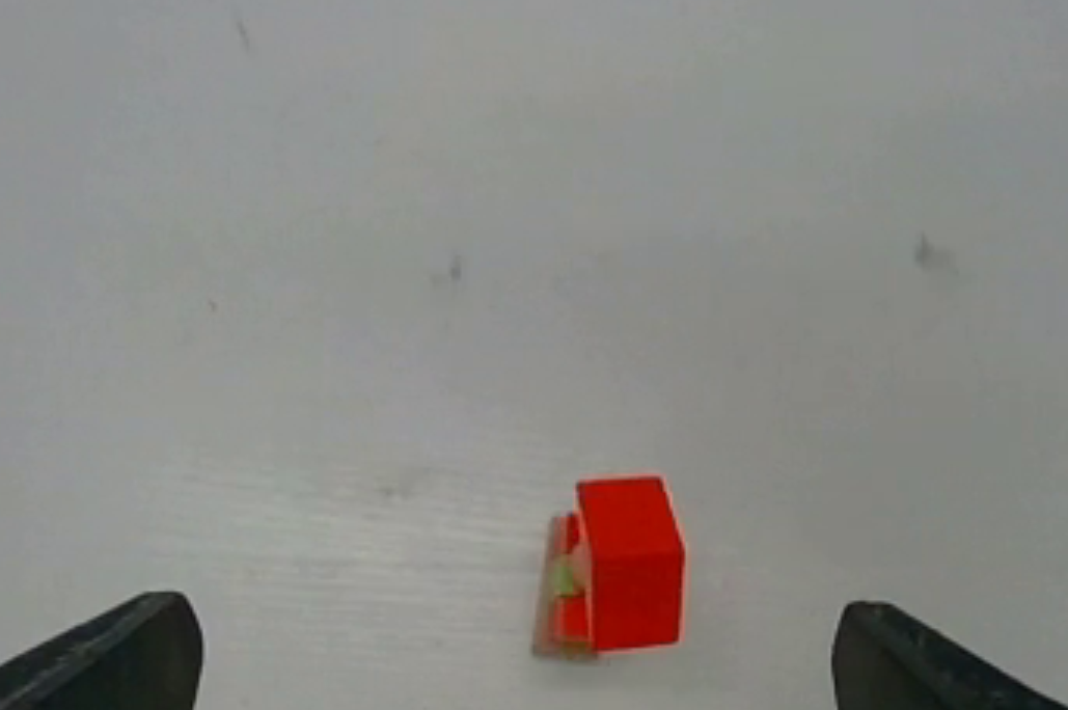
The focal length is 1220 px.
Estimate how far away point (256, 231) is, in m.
0.48
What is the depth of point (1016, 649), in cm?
47.6
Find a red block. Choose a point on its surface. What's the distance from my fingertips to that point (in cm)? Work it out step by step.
Where the fingertips would meet: pixel (515, 625), depth ~ 14.9 cm
Red block: pixel (630, 530), depth ~ 33.2 cm
Ahead = object depth - fingertip depth = 33.2 - 14.9 = 18.3 cm
Right of the fingertips ~ 2.5 cm
Down from the fingertips ~ -0.5 cm
Distance = sqrt(ahead**2 + right**2 + down**2) = sqrt(18.3**2 + 2.5**2 + (-0.5)**2) = 18.5 cm
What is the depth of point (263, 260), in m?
0.48
